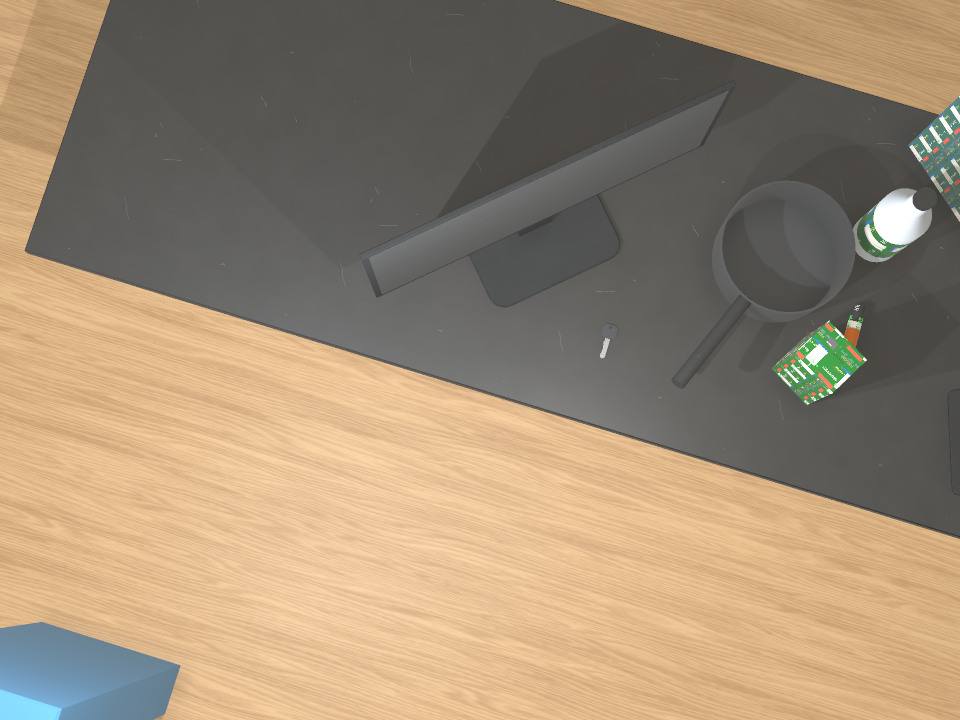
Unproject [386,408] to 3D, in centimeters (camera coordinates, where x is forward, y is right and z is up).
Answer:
(337.1, -18.3, -9.5)

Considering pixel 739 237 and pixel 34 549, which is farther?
pixel 34 549

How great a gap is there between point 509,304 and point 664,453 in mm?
829

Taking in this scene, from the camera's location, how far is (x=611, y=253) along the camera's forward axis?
2.651 metres

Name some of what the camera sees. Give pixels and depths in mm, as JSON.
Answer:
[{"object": "box", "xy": [819, 363], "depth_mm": 2444}, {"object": "battery", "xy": [854, 323], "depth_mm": 2628}]

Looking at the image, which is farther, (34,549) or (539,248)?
(34,549)

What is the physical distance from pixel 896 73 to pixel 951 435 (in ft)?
3.545

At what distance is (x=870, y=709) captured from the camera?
3.307 m

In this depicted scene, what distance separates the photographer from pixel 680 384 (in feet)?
8.187

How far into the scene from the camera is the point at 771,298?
2.649 m

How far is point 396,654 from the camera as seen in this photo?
3.317 m

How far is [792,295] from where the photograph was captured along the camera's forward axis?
2.650 m

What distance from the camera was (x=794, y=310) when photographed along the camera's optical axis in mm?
2647

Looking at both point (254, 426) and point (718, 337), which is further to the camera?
point (254, 426)

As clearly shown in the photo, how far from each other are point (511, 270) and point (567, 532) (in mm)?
850

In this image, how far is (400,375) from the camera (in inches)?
133.00

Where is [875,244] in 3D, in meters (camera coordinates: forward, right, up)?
(2.559, 0.586, 0.171)

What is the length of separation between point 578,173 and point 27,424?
1507mm
